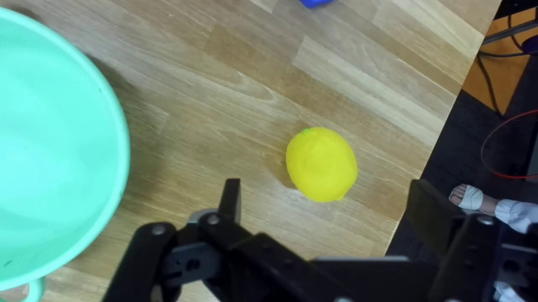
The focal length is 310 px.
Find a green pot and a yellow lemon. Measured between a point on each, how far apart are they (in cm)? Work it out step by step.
Green pot: pixel (64, 133), depth ≈ 21.5 cm
Yellow lemon: pixel (320, 157), depth ≈ 21.6 cm
Difference across the image ≈ 17.9 cm
Depth difference = 21.6 - 21.5 = 0.1 cm
Total distance = sqrt(difference across the image^2 + depth difference^2) = sqrt(17.9^2 + 0.1^2) = 17.9 cm
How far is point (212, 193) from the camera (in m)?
0.248
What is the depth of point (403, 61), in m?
0.283
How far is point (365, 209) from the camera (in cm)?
28.5
